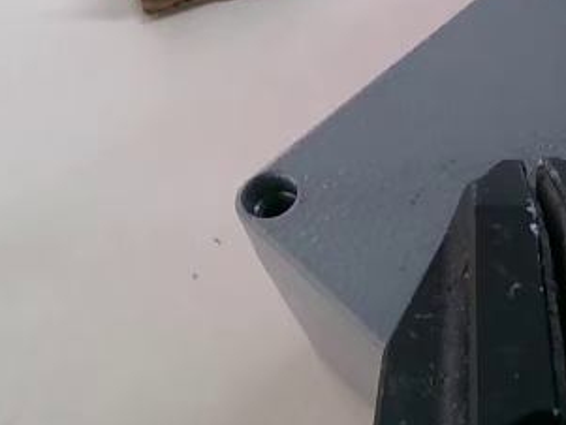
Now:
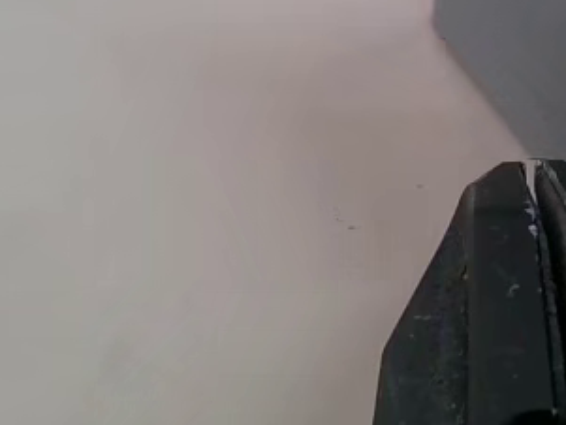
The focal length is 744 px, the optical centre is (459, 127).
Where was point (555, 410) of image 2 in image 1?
on the gripper
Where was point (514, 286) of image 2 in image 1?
on the gripper
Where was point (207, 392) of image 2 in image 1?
out of view
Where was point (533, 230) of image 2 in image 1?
on the gripper
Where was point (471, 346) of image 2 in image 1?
on the gripper
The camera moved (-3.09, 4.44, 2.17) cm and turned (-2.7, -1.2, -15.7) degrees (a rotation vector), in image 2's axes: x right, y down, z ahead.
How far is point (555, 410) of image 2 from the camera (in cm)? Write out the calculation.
Match in image 1: it moves with the camera, so can't triangulate
Depth by eye ≈ 5.7 cm
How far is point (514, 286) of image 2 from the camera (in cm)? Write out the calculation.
Match in image 1: it moves with the camera, so can't triangulate
Depth by eye ≈ 6.7 cm
